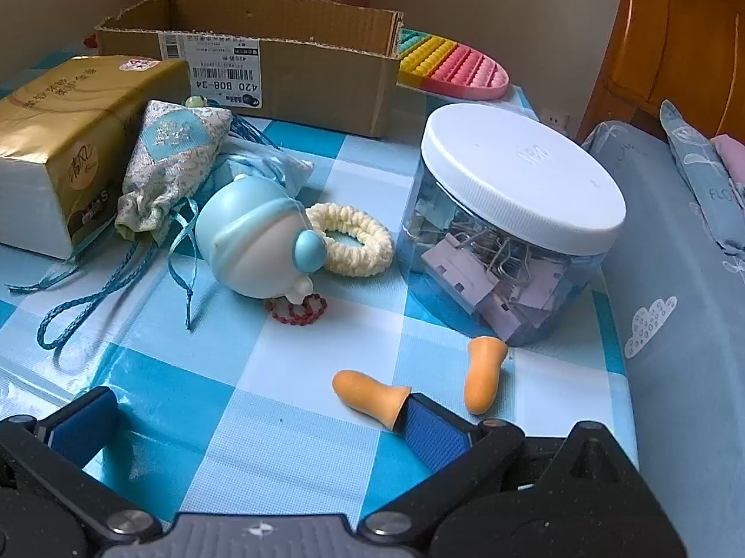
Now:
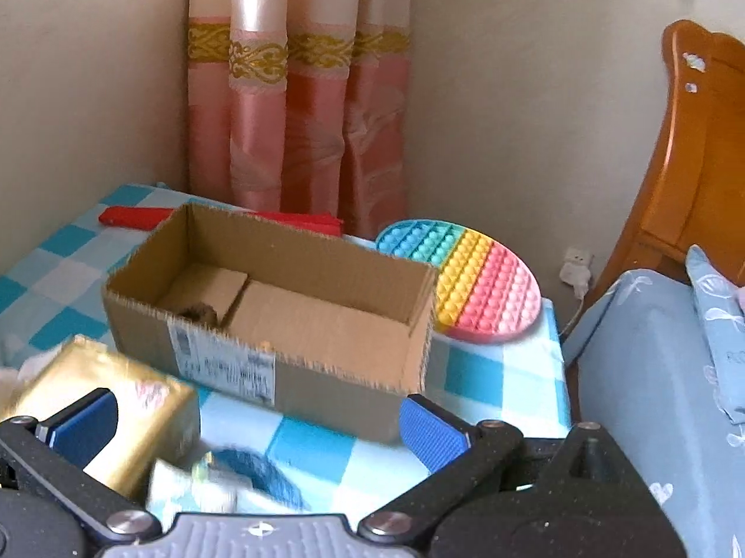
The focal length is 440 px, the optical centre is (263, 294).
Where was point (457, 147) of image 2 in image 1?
[423, 13]
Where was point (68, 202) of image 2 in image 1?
[54, 33]
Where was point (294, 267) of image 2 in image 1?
[270, 31]
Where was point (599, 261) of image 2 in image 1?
[574, 121]
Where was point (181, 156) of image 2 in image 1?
hidden
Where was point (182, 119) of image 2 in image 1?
out of view
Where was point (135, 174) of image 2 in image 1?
hidden
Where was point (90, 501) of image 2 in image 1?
on the gripper
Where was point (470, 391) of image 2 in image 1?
hidden
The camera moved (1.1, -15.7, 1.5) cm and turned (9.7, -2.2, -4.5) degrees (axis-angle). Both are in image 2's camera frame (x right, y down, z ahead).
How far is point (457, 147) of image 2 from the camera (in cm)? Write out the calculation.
Match in image 1: (423, 13)
Lens distortion: too large to triangulate
Depth ≈ 95.9 cm
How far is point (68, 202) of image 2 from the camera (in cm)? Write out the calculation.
Match in image 1: (54, 33)
Lens distortion: too large to triangulate
Depth ≈ 47.4 cm
